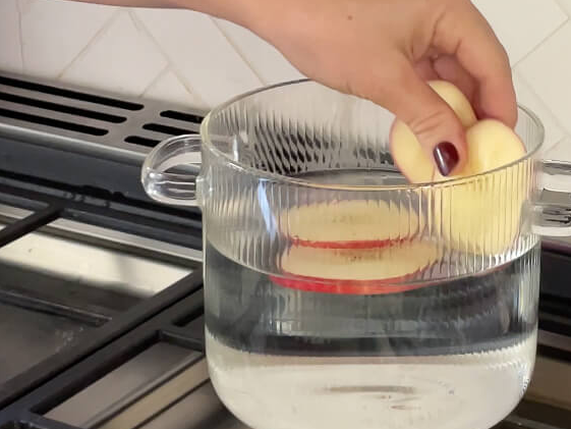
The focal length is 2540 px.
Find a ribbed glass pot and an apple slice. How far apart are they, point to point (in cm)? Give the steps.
Ribbed glass pot: pixel (363, 270), depth ≈ 111.9 cm
Apple slice: pixel (353, 267), depth ≈ 112.0 cm
Gap across the image ≈ 0.5 cm
Depth gap = 112.0 - 111.9 = 0.1 cm
Total distance = √(gap across the image² + depth gap²) = √(0.5² + 0.1²) = 0.5 cm
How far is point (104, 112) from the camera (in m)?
1.601
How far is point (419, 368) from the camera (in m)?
1.135
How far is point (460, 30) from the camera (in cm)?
119.2
